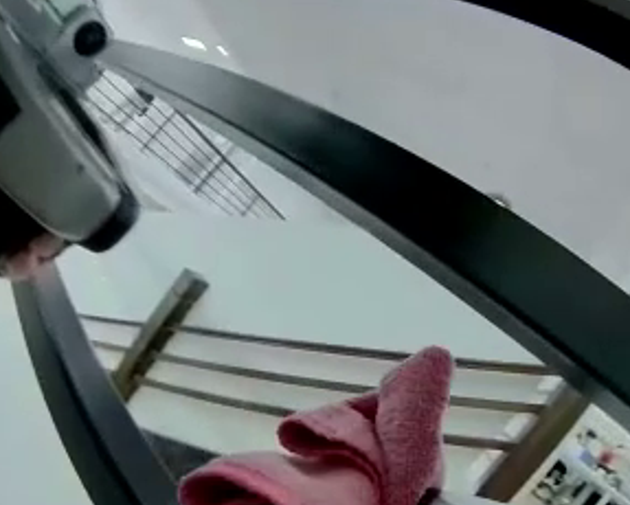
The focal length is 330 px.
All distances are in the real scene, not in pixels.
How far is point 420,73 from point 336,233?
10.289 ft

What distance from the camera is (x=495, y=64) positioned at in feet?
9.522

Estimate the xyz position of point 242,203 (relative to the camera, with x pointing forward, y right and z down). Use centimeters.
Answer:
(608.0, -127.8, -87.9)

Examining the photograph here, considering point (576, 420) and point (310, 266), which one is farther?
point (310, 266)

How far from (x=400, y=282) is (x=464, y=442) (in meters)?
0.740

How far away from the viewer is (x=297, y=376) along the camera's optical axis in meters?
1.407

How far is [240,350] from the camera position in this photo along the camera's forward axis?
5.196 ft

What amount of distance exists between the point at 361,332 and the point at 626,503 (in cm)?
340.6

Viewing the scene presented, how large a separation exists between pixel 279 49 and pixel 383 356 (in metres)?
4.714

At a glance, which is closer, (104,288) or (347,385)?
(347,385)

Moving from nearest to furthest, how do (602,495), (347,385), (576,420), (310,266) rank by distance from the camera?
(576,420)
(347,385)
(310,266)
(602,495)

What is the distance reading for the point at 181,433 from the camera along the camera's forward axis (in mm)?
1506

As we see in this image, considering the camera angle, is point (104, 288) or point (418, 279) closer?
point (418, 279)

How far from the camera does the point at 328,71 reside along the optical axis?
15.452 feet

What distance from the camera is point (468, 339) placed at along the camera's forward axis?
47.36 inches

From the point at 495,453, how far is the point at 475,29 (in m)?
3.623

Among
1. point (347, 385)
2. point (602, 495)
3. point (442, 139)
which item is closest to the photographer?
point (347, 385)

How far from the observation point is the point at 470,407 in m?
1.065

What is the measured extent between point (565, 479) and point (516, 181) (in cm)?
381.2

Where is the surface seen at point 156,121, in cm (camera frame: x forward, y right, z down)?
(461.7, -221.1, -184.3)

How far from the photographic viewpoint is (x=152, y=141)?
4.743 m

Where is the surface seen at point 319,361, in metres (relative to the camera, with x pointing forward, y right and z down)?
(1.406, 0.008, 0.472)

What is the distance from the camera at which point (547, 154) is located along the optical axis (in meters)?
3.041
